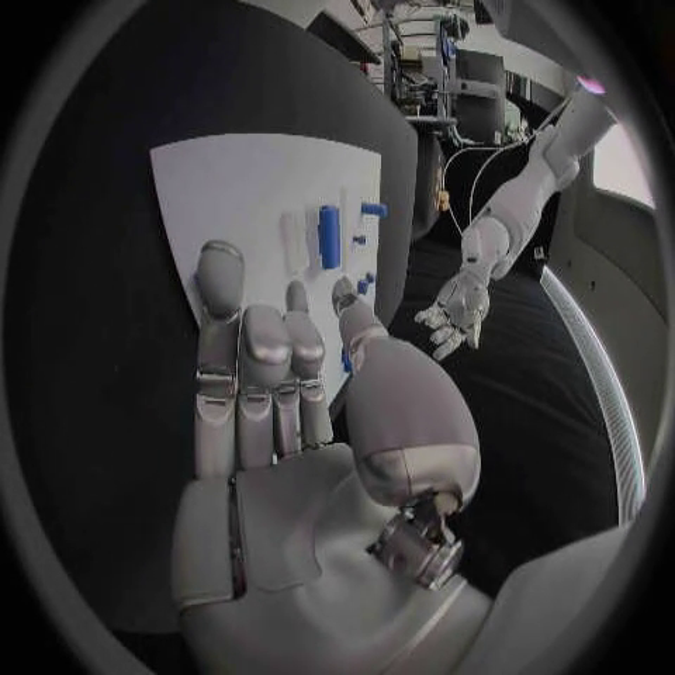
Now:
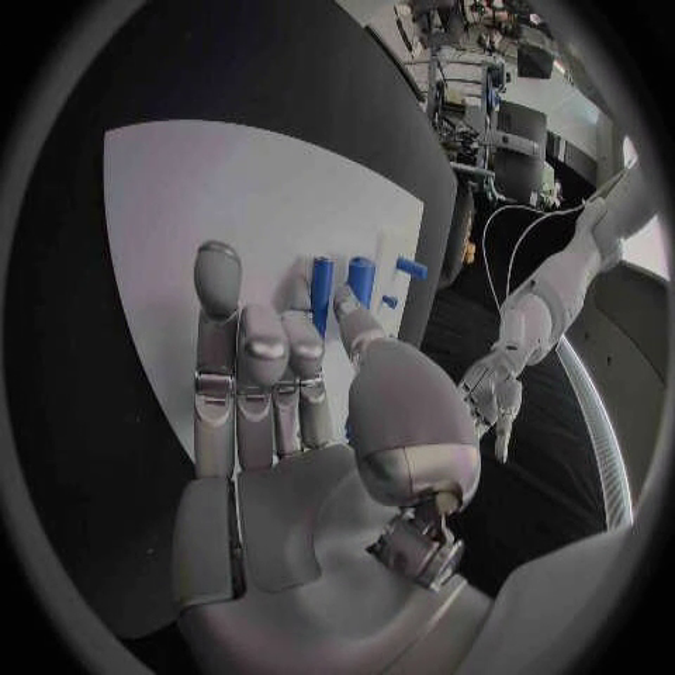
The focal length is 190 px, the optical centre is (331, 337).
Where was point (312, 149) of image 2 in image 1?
[286, 134]
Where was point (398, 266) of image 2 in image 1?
[363, 210]
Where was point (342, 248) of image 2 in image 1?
[312, 202]
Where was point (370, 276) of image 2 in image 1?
[336, 217]
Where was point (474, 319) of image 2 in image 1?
[455, 263]
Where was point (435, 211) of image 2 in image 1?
[394, 161]
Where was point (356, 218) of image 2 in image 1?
[323, 177]
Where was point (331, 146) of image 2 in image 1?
[298, 129]
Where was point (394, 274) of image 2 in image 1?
[361, 218]
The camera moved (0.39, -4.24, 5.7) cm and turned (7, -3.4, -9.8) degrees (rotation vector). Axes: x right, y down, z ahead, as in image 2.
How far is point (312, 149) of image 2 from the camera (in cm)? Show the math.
In image 1: (286, 134)
Lens distortion: too large to triangulate
Depth by eye ≈ 10.9 cm
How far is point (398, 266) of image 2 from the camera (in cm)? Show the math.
In image 1: (363, 210)
Lens distortion: too large to triangulate
Depth by eye ≈ 24.7 cm
